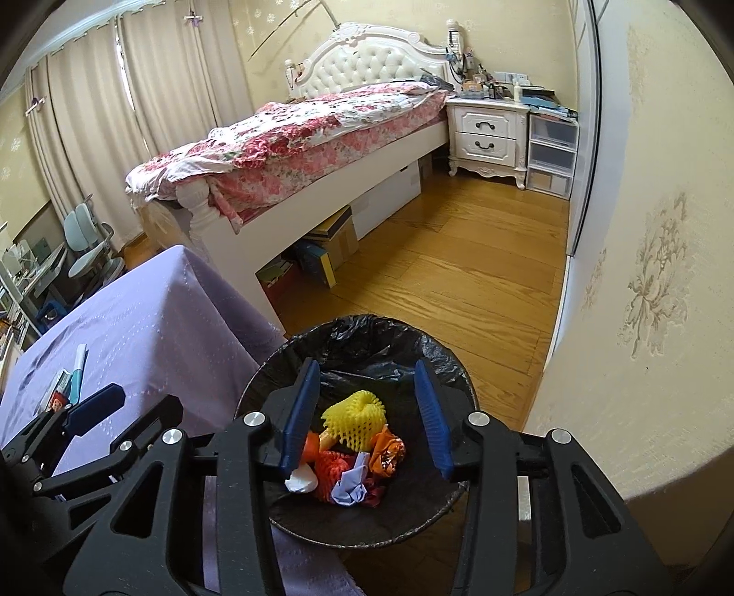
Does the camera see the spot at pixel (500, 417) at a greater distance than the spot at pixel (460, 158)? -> No.
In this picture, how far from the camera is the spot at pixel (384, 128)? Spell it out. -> One hundred ten centimetres.
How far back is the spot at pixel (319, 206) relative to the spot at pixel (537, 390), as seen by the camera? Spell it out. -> Thirty-four centimetres.
